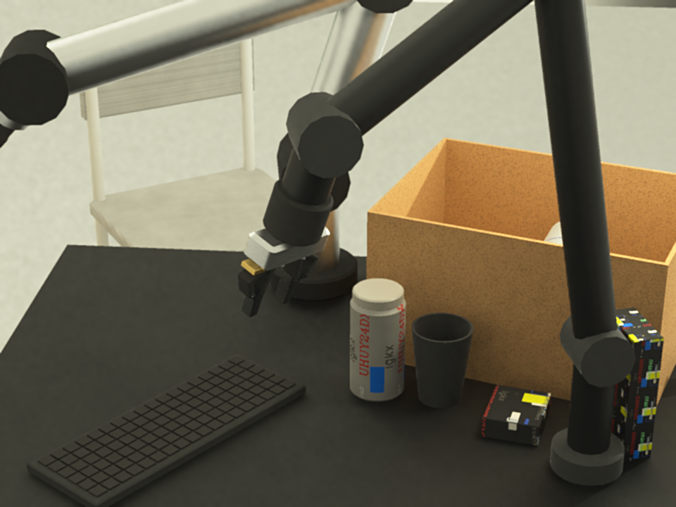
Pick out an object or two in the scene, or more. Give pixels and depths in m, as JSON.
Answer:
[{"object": "jar", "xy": [377, 340], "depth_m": 1.818}]

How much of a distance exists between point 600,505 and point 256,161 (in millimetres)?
3137

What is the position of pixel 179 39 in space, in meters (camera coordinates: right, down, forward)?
(-0.215, -0.292, 1.930)

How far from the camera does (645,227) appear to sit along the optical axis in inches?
80.61

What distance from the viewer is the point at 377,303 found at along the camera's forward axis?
1.798 metres

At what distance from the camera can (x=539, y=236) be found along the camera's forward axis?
2.123 metres

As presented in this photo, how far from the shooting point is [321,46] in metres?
5.820

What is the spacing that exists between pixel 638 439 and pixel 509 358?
0.224m

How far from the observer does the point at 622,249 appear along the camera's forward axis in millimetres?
2076

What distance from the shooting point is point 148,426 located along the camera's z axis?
1781mm

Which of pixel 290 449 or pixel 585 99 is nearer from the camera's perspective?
pixel 585 99

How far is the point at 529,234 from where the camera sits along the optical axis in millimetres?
2129

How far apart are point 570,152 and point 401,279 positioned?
0.443 meters

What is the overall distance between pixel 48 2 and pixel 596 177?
5245 millimetres

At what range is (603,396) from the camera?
5.438 feet

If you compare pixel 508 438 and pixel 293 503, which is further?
pixel 508 438

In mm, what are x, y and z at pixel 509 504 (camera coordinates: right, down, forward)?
(201, 294, 1660)

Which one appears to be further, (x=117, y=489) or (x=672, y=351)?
(x=672, y=351)
